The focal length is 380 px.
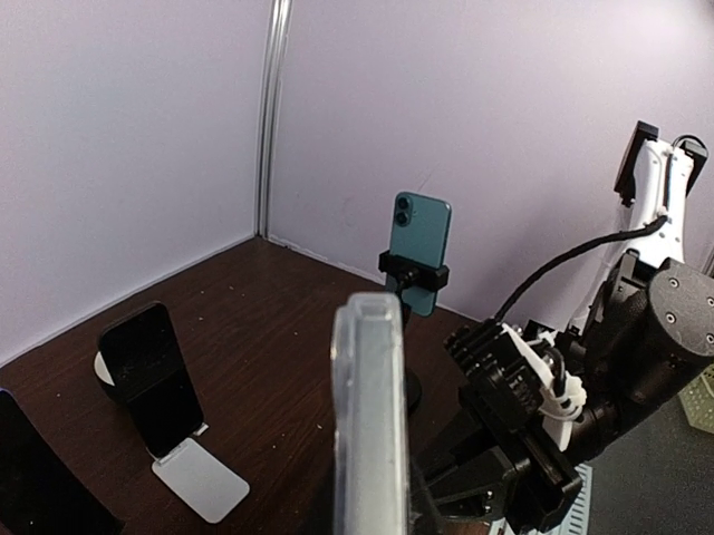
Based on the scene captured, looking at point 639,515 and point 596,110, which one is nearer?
point 639,515

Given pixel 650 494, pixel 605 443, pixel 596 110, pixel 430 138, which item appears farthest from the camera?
pixel 430 138

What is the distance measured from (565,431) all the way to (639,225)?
22.2 cm

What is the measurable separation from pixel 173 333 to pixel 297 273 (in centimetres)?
49.9

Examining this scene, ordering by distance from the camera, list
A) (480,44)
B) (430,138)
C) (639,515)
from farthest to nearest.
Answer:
(430,138), (480,44), (639,515)

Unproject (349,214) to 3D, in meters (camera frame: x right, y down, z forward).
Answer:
(-0.039, -0.149, 0.859)

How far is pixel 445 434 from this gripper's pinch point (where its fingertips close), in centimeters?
12.1

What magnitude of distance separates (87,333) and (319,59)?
0.731 m

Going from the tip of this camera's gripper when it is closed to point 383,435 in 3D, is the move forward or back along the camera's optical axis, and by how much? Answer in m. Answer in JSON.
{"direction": "back", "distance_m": 0.040}

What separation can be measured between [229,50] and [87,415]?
2.414 ft

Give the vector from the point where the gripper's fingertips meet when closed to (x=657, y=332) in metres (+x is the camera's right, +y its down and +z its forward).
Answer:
(0.142, -0.026, 0.052)

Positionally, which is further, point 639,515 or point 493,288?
point 493,288

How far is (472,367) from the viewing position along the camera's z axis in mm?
139

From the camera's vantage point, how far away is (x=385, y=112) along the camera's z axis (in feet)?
2.375

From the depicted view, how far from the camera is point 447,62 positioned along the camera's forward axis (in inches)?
24.66

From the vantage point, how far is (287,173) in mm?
896

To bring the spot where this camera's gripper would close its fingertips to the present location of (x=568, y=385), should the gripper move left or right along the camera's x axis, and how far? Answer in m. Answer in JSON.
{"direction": "right", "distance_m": 0.087}

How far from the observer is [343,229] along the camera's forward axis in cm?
88.2

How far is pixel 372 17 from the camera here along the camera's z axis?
2.132 feet

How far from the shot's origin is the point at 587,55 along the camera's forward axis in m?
0.502

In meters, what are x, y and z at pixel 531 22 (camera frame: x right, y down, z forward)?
(0.299, -0.464, 0.524)

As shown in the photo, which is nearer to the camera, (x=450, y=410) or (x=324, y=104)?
(x=450, y=410)

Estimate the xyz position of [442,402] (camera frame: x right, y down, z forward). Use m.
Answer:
(0.112, 0.184, 0.527)

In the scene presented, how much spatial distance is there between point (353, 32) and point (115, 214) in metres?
0.603

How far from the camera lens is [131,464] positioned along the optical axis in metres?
0.347

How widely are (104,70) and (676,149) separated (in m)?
0.812

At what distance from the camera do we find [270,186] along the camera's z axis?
0.935 m
